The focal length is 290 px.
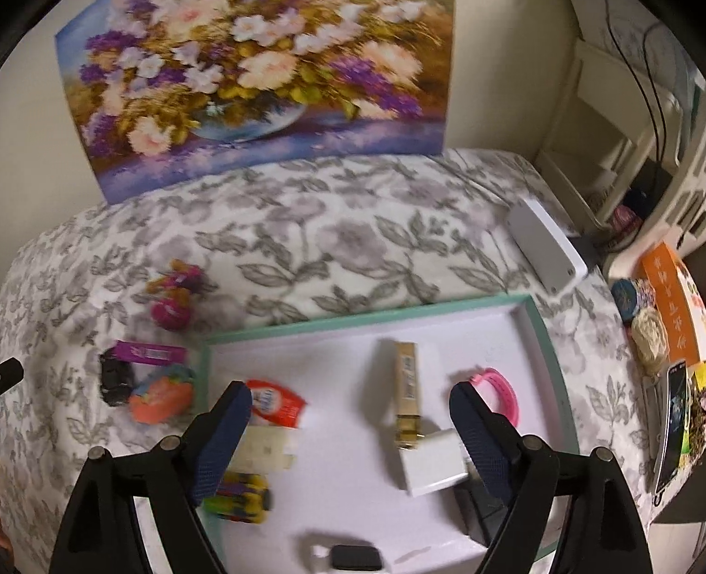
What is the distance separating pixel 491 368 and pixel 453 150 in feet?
1.140

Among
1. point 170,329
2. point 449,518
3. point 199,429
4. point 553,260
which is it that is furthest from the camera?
point 553,260

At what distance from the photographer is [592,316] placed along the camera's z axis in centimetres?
24.4

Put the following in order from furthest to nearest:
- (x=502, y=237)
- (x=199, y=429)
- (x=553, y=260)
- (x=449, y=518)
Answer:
(x=502, y=237), (x=553, y=260), (x=449, y=518), (x=199, y=429)

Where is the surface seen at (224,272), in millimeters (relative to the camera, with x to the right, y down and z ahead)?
(-132, -16, 271)

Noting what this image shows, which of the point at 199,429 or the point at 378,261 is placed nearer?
the point at 199,429

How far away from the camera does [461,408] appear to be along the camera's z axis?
0.094 m

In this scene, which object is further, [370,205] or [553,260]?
[370,205]

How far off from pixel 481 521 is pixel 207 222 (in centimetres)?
39.6

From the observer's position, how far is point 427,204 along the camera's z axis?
1.056 ft

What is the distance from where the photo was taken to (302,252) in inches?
11.10

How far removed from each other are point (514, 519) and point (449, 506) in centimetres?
16.5

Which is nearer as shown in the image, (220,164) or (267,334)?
(267,334)

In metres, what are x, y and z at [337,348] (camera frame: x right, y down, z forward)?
(-0.013, 0.050, 0.226)

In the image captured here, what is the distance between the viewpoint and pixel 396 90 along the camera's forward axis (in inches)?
12.14

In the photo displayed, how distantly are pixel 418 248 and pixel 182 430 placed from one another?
11.16 inches

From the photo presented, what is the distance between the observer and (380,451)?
18.2 cm

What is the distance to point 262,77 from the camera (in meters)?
0.277

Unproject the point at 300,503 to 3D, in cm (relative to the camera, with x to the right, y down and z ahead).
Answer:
(-3.8, 15.6, 16.0)

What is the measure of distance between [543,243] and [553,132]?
351 mm

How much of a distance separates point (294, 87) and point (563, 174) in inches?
18.33

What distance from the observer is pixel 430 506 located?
0.157 meters

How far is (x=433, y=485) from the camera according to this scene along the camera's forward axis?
0.146m
